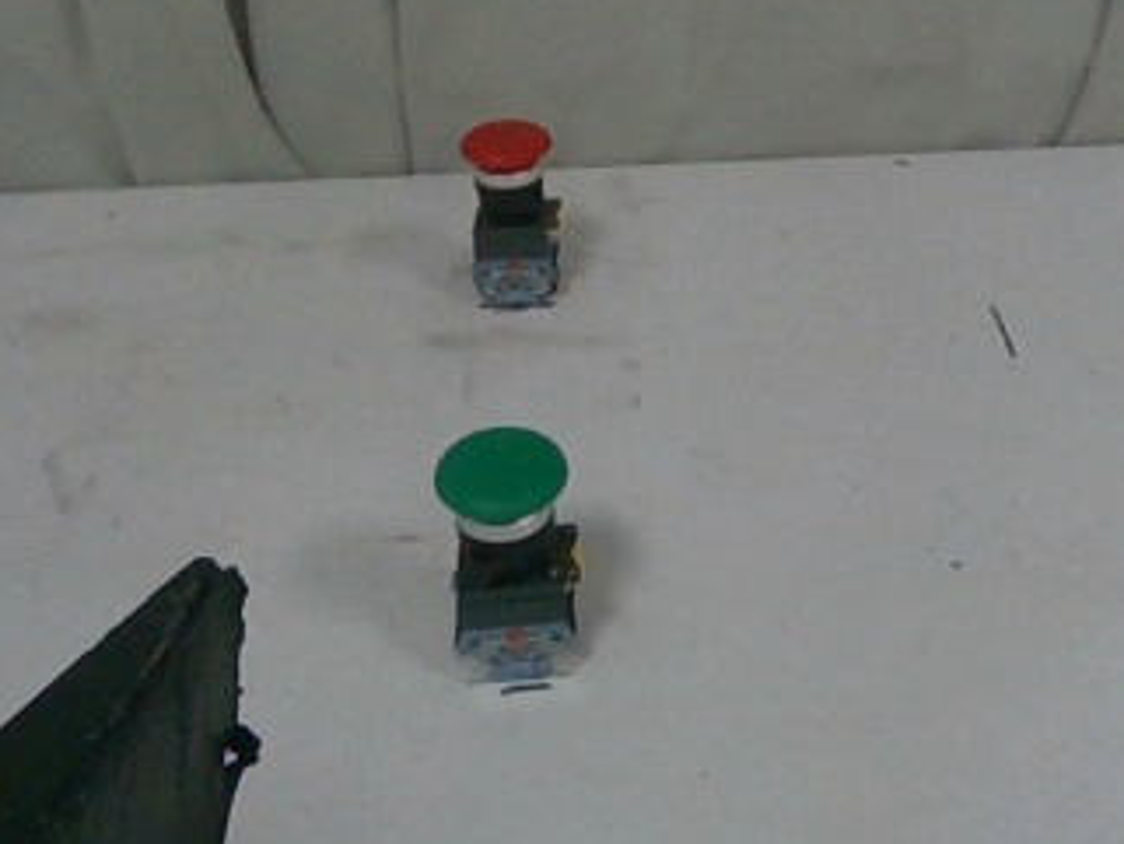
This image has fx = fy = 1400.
Prompt: Edge to edge, how wide is the green button near [505, 478]?
Response: 3.7 centimeters.

Prompt: Estimate the true distance between the green button near [505, 478] and the red button near [512, 145].
Response: 21.6 centimeters.

